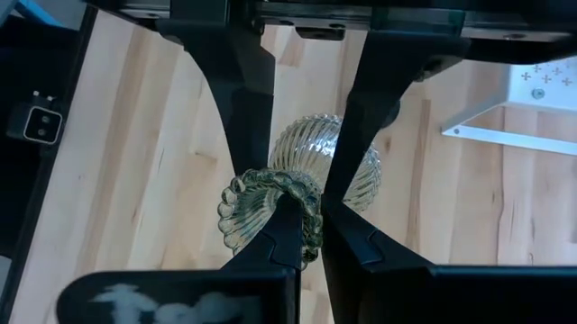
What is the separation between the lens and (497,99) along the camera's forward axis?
255 mm

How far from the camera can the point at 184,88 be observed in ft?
1.345

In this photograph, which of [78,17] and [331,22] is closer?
[331,22]

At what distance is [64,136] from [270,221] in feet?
1.497

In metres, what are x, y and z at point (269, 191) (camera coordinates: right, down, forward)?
(-0.007, 0.012, 0.112)

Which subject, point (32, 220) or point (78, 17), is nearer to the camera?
point (32, 220)

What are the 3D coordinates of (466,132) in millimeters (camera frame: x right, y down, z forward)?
(230, -35, 372)

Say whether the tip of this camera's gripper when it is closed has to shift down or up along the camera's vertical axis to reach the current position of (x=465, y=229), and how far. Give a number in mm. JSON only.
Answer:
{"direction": "down", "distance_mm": 67}

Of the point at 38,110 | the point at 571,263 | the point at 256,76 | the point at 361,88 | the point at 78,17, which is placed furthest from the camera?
the point at 78,17

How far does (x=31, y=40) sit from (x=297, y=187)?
0.573 m

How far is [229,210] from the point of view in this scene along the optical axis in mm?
109

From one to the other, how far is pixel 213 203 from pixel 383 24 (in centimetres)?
33.4

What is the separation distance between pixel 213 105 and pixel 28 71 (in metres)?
0.307

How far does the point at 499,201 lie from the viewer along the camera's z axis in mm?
359

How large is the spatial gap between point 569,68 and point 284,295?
326 mm

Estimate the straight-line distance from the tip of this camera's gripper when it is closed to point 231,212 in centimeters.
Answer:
3.1

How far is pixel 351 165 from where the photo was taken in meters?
0.107

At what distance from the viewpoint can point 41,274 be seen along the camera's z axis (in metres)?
0.385

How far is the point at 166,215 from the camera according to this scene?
15.19 inches

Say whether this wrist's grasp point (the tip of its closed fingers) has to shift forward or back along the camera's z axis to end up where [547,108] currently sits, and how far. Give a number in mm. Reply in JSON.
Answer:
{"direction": "forward", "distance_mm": 131}

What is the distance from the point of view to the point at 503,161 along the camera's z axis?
36.5 centimetres

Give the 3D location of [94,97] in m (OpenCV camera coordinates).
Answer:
(-0.276, -0.090, 0.417)

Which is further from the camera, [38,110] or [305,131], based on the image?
[38,110]

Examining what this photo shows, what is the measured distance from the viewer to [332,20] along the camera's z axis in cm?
10.8

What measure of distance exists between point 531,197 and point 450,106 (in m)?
0.147

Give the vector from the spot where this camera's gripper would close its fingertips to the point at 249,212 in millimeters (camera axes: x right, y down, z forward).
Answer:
(-25, 1, 3)

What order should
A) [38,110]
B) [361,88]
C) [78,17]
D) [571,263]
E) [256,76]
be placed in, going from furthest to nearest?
[78,17] → [38,110] → [571,263] → [256,76] → [361,88]
